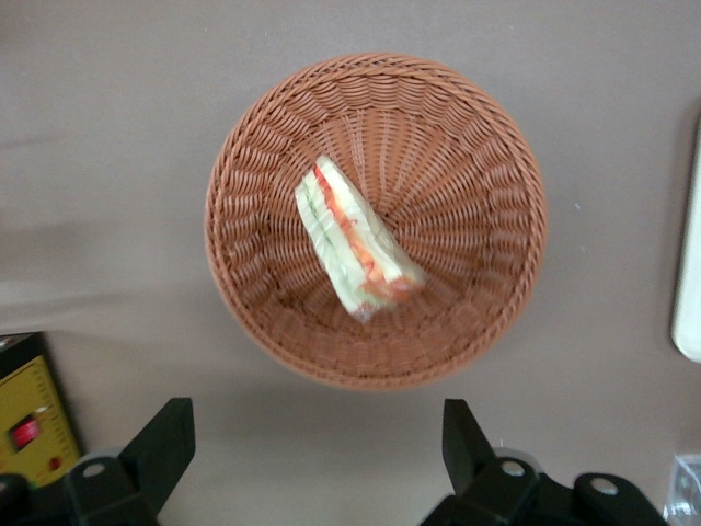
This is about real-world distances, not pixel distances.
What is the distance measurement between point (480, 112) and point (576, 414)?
0.351 m

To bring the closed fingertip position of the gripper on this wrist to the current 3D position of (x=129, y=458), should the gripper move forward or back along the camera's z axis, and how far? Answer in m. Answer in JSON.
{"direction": "back", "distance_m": 0.051}

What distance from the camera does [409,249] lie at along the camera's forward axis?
1.323 feet

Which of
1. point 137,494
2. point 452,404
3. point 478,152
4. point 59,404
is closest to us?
point 137,494

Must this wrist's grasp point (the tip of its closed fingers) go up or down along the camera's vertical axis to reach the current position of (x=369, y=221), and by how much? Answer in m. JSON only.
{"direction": "up", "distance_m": 0.088}

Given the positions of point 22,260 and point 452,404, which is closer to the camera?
point 452,404

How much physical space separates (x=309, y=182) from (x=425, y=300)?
162mm

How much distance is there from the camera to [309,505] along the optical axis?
523 millimetres

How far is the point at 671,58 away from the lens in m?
0.366

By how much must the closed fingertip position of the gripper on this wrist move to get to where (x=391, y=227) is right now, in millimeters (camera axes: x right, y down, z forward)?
(48, -91, 235)

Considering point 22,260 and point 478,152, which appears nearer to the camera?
point 478,152

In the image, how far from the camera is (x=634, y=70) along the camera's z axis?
1.212 feet

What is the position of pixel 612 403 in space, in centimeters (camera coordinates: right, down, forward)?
(28.6, 14.9, 46.5)

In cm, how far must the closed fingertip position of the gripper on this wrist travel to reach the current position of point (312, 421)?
34.8

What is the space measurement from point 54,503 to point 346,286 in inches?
8.66

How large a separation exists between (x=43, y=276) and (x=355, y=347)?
340 mm

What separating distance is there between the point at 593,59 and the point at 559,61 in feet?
0.095

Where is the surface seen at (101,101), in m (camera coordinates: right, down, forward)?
(-0.236, -0.157, 0.395)

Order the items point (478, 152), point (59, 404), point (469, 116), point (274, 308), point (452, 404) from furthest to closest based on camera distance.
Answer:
point (59, 404) → point (274, 308) → point (478, 152) → point (469, 116) → point (452, 404)

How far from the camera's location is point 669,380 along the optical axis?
45.4cm

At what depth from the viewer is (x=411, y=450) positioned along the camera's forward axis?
494 millimetres

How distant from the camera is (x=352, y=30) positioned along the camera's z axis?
36.9cm

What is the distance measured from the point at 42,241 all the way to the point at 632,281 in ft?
1.984

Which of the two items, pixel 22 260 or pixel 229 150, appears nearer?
pixel 229 150

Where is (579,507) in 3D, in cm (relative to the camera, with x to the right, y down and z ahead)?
(5.1, 5.3, 9.4)

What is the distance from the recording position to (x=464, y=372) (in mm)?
461

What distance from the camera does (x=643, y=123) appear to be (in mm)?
381
